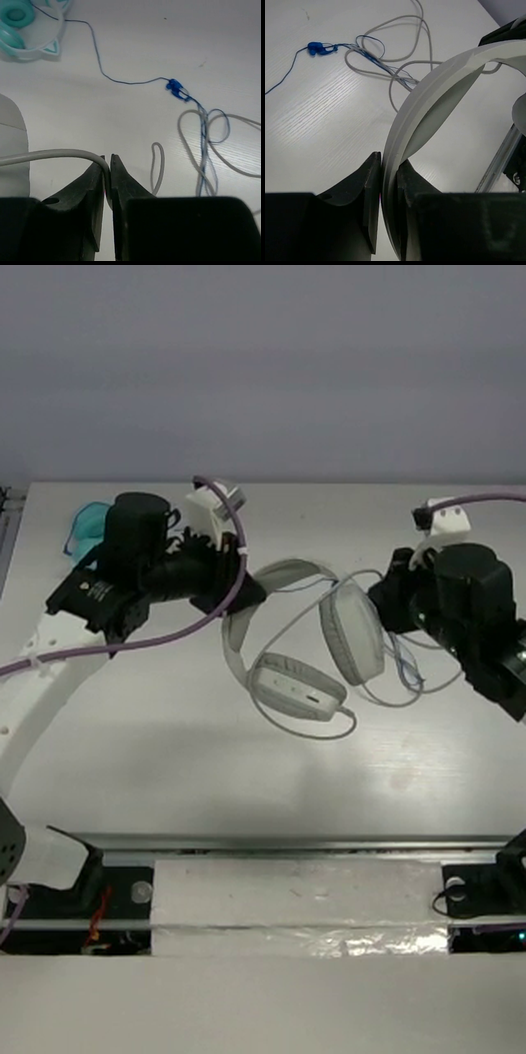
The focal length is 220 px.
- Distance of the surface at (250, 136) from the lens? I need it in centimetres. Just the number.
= 38.3
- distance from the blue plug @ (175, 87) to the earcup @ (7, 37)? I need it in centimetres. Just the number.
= 40.6
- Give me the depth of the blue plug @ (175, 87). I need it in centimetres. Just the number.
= 42.2
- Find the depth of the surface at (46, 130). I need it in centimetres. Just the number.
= 45.9
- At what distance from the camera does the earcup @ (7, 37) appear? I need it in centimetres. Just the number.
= 48.4
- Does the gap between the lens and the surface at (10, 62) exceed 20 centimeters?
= yep
